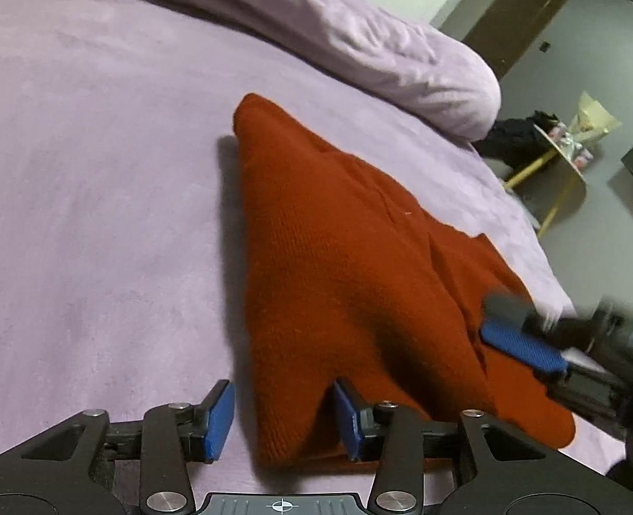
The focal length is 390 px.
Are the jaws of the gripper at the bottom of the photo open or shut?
Open
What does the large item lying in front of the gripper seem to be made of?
It seems to be made of a soft knitted fabric.
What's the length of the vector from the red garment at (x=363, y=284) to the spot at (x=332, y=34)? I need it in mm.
628 millimetres
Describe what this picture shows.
A rusty red knitted item lies on a soft lilac surface in front of black grippers with blue pads, with a small table against a grey wall in the background.
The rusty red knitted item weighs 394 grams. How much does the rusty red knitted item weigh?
The rusty red knitted item weighs 394 grams.
